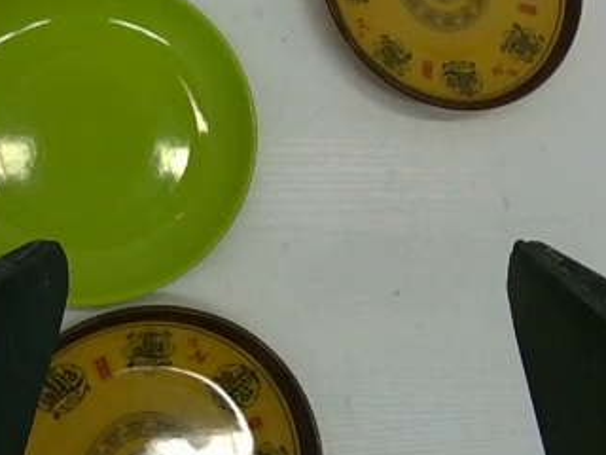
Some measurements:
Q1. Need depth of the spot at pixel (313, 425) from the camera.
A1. 34.2 centimetres

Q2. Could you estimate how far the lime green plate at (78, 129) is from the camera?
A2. 32.8 centimetres

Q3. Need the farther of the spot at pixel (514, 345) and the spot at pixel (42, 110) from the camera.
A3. The spot at pixel (514, 345)

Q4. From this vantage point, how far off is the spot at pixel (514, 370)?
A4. 38.3 centimetres

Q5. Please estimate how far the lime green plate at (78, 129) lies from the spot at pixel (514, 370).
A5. 24.5 centimetres

